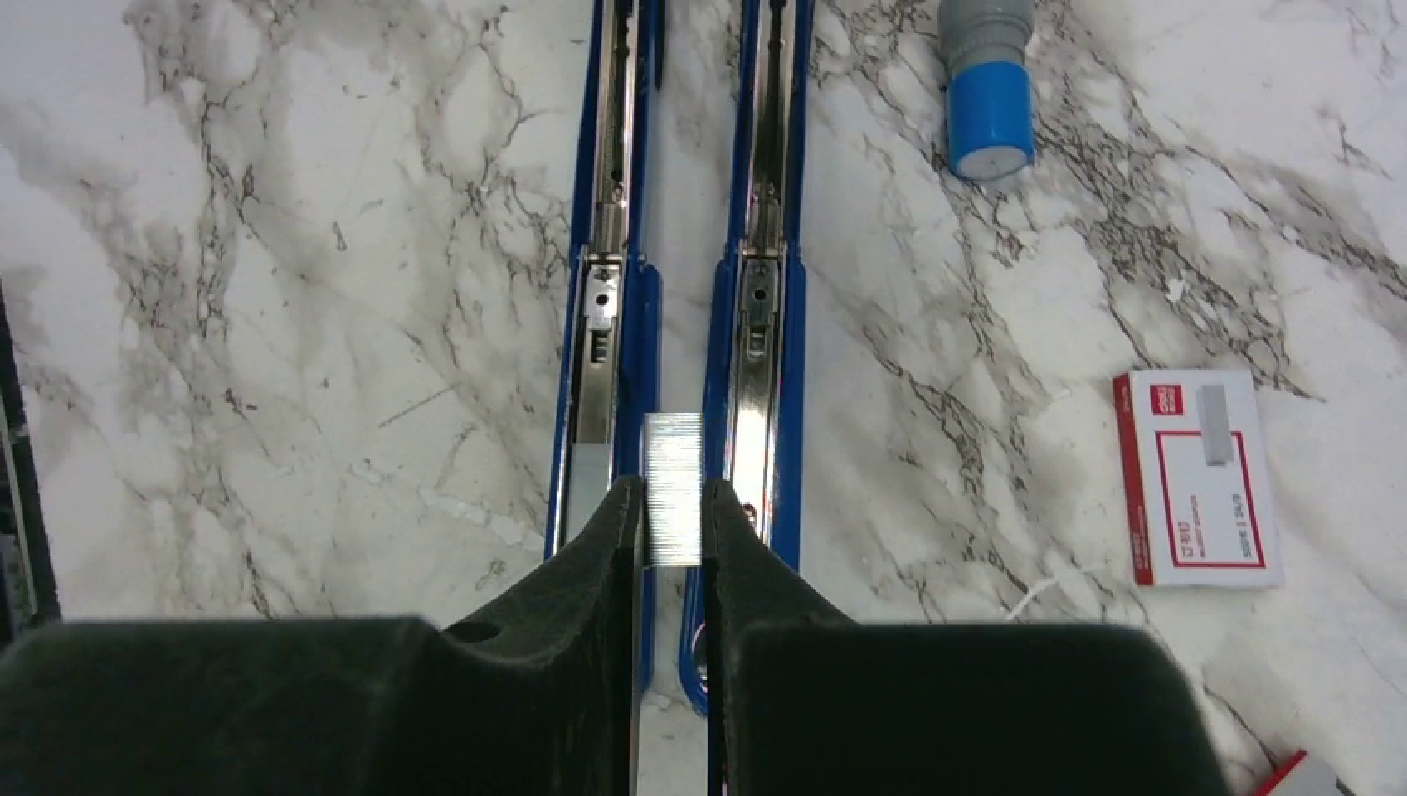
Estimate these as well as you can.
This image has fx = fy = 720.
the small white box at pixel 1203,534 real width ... 4.2 cm
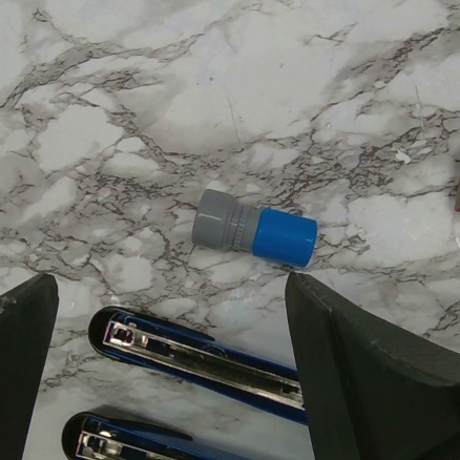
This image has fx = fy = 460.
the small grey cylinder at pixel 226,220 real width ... 3.2 cm
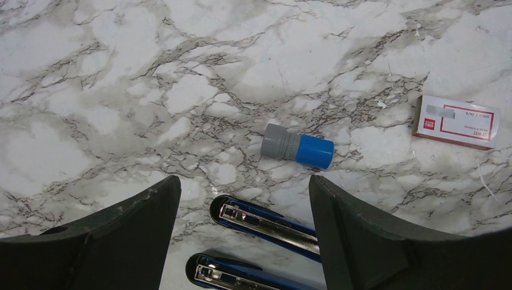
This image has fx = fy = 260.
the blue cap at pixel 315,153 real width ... 3.1 cm
